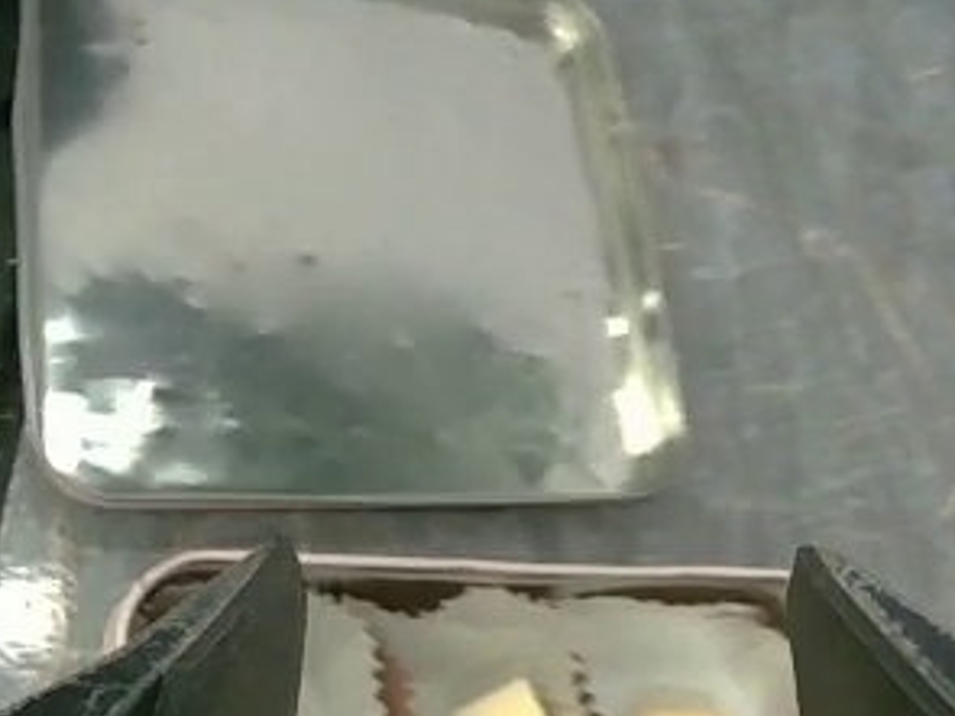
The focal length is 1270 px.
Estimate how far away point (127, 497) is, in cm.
31.7
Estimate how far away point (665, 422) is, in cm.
39.7
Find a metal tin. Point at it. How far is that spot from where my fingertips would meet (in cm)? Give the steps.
Where the fingertips would meet: at (547, 591), depth: about 14.9 cm
Metal tin: at (335, 241), depth: about 37.3 cm
Forward = object depth - fingertip depth = 37.3 - 14.9 = 22.4 cm
Right of the fingertips: about -6.6 cm
Down from the fingertips: about -7.2 cm
Total distance = sqrt(forward^2 + right^2 + down^2) = sqrt(22.4^2 + (-6.6)^2 + (-7.2)^2) = 24.4 cm
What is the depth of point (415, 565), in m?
0.28
